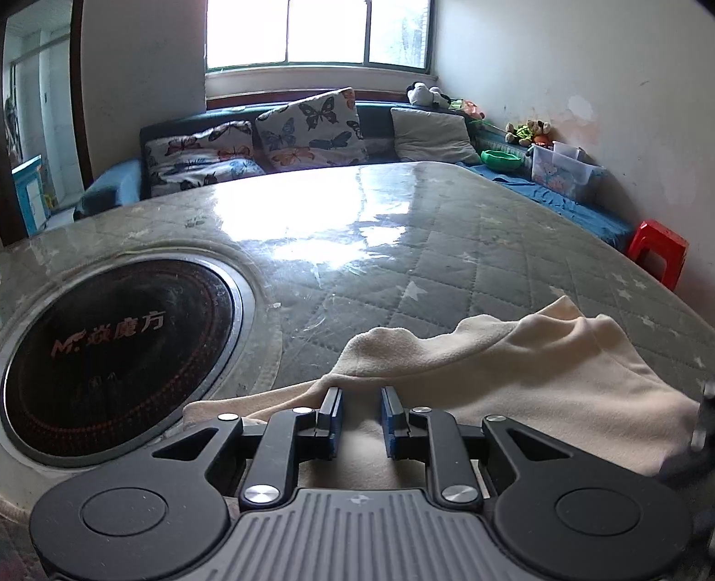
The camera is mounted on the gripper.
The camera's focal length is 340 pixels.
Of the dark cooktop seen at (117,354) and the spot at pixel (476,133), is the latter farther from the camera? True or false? True.
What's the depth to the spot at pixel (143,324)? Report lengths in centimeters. 22.9cm.
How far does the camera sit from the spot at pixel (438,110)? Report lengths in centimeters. 219.3cm.
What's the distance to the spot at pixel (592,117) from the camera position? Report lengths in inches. 61.5in.
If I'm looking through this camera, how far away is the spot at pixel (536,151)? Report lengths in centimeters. 178.1cm.
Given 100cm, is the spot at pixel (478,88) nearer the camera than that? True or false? False.
